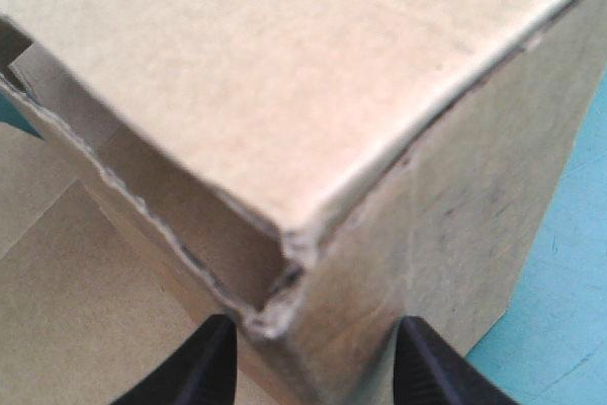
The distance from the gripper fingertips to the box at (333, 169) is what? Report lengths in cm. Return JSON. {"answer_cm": 6.5}
